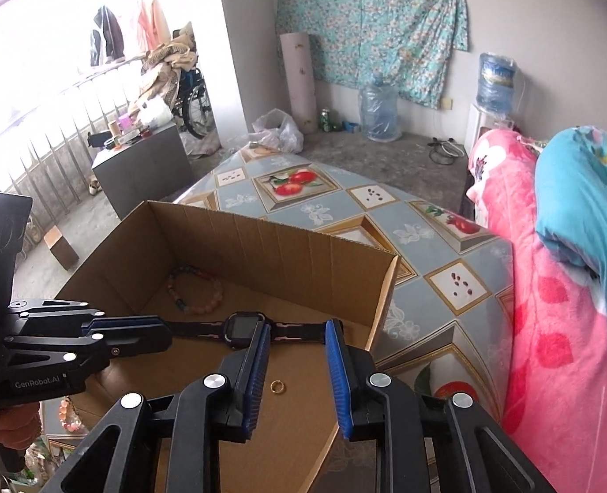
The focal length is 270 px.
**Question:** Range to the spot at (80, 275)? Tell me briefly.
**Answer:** The estimated depth of the spot at (80, 275) from the camera is 22.2 centimeters.

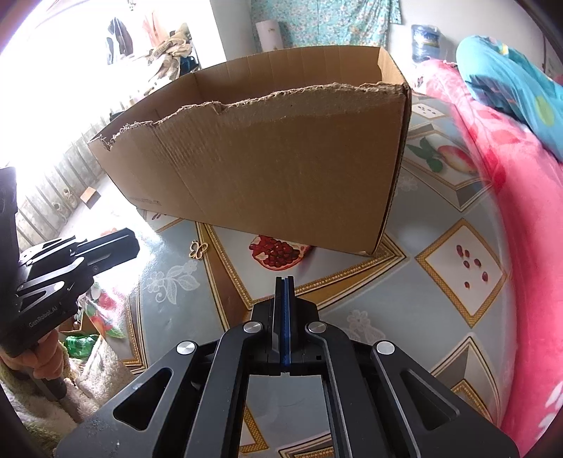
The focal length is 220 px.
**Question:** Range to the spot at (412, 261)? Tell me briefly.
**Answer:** The estimated depth of the spot at (412, 261) from the camera is 13.2 centimeters.

